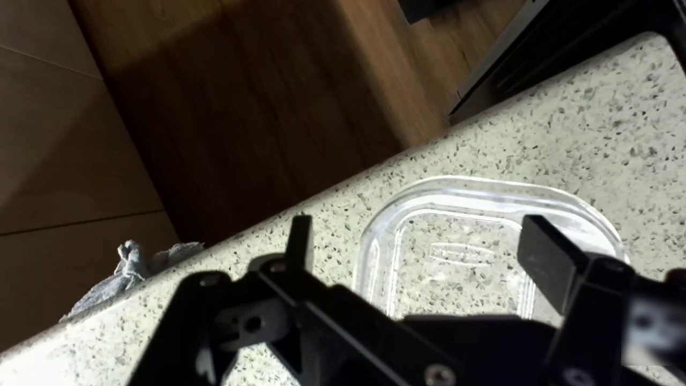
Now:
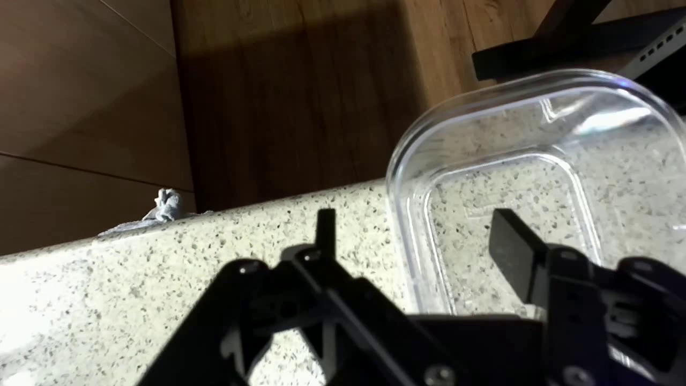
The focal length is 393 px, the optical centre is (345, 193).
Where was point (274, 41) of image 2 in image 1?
[198, 34]
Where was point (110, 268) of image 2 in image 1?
[90, 346]
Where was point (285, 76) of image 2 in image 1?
[220, 68]
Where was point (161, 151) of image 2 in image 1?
[119, 181]
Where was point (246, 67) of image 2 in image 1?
[178, 69]
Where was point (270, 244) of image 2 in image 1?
hidden
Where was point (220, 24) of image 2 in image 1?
[137, 30]
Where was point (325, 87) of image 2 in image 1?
[263, 69]
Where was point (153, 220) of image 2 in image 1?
[122, 275]
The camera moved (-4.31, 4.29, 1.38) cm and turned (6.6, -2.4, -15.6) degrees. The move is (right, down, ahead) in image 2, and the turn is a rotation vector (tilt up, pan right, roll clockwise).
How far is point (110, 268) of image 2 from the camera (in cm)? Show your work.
In image 1: (90, 346)
Lens distortion: small
Without the rotation = (90, 346) rotated by (-6.6, 2.4, 15.6) degrees = (65, 320)
Parallax in y = 320 - 268 = 52 px
Pixels from centre = 320 - 193 = 127 px
Depth = (focal length × move down - pixels from centre × move ahead) / parallax = (393 × 4.29 - 127 × 1.38) / 52 = (1685.97 - 175.26) / 52 = 1510.71 / 52 = 29.1 cm
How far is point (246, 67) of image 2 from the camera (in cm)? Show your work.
In image 1: (178, 69)
Lens distortion: small
Without the rotation = (178, 69) rotated by (-6.6, 2.4, 15.6) degrees = (234, 82)
Parallax in y = 82 - 67 = 15 px
Pixels from centre = 82 - 193 = -111 px
Depth = (focal length × move down - pixels from centre × move ahead) / parallax = (393 × 4.29 - (-111) × 1.38) / 15 = (1685.97 - (-153.18)) / 15 = 1839.15 / 15 = 122.6 cm
